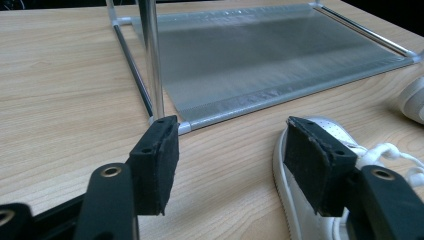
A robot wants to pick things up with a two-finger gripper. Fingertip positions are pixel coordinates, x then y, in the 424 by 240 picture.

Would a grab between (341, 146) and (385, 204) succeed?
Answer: Yes

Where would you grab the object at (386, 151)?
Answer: [[338, 155], [369, 196]]

